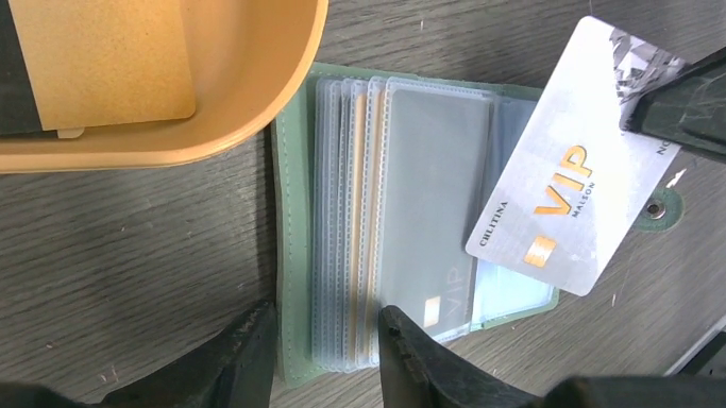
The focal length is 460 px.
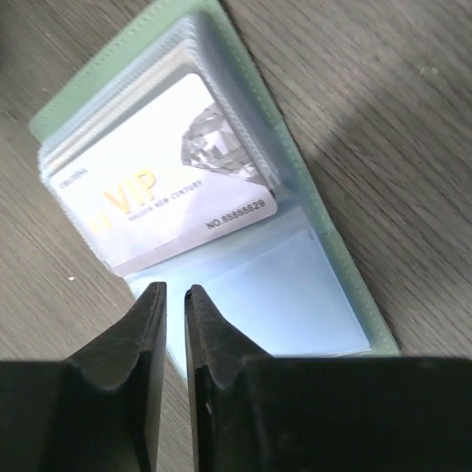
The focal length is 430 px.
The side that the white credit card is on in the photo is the left.
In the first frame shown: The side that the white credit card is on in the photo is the right.
